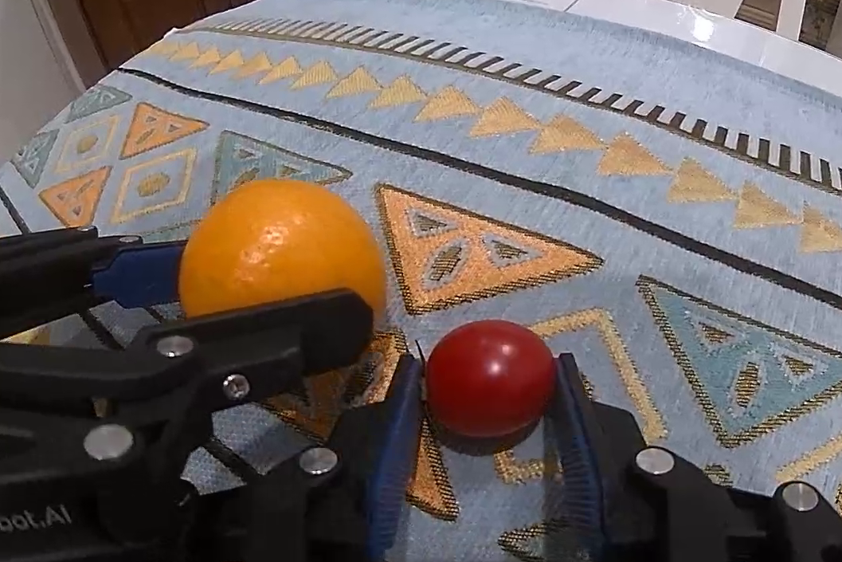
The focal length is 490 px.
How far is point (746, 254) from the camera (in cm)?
15.2
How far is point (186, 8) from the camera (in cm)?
94.1
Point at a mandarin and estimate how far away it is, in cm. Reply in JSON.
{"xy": [272, 241], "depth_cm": 10.4}
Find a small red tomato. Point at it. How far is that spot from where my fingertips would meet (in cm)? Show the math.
Where the fingertips would meet: pixel (487, 384), depth ≈ 12.9 cm
Small red tomato: pixel (489, 374), depth ≈ 10.6 cm
Forward = object depth - fingertip depth = 10.6 - 12.9 = -2.3 cm
Right of the fingertips ≈ 0.0 cm
Down from the fingertips ≈ -0.9 cm
Total distance = √(forward² + right² + down²) = √((-2.3)² + 0.0² + (-0.9)²) = 2.5 cm
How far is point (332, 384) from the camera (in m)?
0.14
